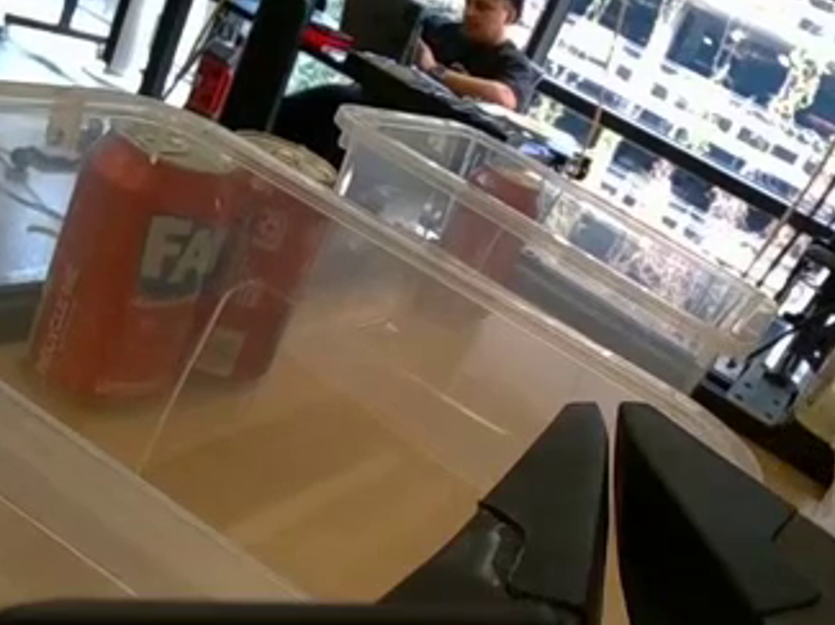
**Question:** Tell me the actual length of the red soda can @ (140,240). Answer in cm. Roughly is fine.
**Answer:** 12 centimeters.

